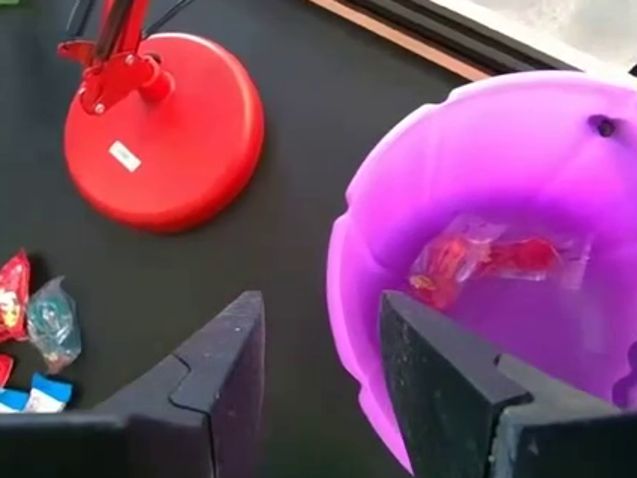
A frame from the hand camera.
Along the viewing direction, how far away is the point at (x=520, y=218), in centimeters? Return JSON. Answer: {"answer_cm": 31}
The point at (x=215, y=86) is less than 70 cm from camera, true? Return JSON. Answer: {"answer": true}
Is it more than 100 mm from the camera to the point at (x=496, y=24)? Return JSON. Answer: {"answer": true}
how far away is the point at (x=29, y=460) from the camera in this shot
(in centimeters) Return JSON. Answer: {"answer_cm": 3}
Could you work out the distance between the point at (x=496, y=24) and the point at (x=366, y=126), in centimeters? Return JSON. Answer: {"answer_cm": 11}
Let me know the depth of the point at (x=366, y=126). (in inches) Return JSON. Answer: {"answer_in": 14}
